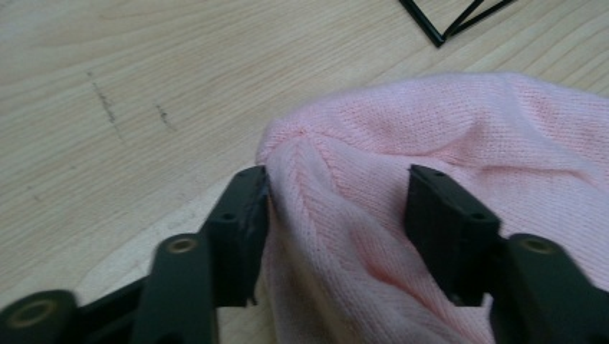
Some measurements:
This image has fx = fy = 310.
Query: Point to the pink hat, then give the depth in cm.
Result: (338, 215), 8.3 cm
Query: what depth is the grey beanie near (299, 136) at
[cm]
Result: Grey beanie not found.
Query: For this photo, is the surface at (415, 202) or the surface at (122, 111) closer to the camera?
Result: The surface at (415, 202).
Query: Need the farther of the surface at (328, 103) and the surface at (33, 99) from the camera.
Result: The surface at (33, 99).
